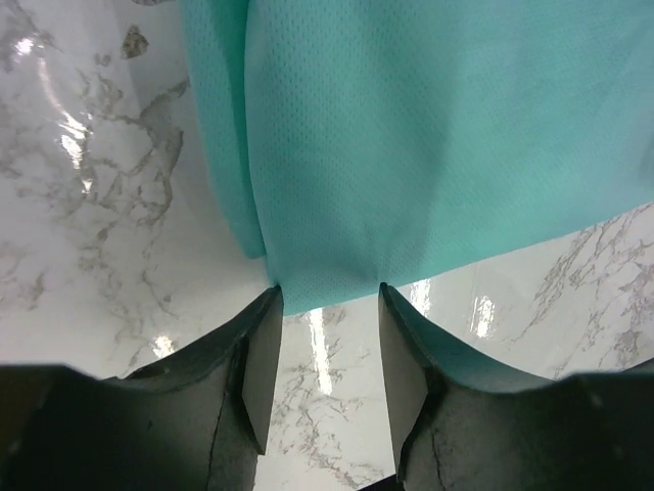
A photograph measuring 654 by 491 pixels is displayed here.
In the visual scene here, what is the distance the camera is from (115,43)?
0.105 meters

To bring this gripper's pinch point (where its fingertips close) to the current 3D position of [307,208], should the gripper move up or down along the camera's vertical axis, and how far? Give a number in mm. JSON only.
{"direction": "up", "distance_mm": 32}

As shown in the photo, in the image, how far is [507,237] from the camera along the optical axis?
0.189 metres

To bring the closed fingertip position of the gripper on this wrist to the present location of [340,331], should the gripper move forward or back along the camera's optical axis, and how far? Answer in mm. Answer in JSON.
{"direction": "forward", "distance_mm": 41}

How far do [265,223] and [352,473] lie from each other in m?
0.201

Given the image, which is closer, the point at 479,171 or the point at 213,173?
the point at 213,173

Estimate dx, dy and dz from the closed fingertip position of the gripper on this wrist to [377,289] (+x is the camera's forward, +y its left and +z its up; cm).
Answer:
(2.9, -2.1, 0.0)

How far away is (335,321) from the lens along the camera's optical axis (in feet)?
0.610

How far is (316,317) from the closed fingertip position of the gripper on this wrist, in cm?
3.4

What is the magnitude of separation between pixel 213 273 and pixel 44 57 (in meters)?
0.081

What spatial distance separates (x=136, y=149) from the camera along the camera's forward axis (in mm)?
119

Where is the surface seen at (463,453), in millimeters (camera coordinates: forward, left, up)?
(59, -20, -31)

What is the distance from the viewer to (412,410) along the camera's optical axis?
9.1cm

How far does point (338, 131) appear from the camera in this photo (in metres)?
0.128

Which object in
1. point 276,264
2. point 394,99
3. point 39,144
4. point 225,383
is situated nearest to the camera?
point 225,383

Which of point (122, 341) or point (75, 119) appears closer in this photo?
point (75, 119)

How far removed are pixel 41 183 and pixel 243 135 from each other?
6.0 cm

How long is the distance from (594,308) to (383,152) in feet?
0.723

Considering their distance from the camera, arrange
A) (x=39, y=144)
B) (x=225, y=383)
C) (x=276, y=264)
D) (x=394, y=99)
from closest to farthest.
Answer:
1. (x=225, y=383)
2. (x=39, y=144)
3. (x=394, y=99)
4. (x=276, y=264)

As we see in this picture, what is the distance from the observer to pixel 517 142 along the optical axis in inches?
6.18

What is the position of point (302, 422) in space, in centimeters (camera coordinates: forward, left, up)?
(21.5, 1.6, -9.5)

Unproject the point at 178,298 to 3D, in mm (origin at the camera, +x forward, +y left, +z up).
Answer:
(149, 58, -19)

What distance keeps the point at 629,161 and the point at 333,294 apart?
0.152 meters

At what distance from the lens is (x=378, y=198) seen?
0.491 feet

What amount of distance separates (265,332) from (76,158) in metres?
0.074

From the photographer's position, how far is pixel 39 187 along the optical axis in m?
0.115

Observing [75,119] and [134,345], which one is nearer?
[75,119]
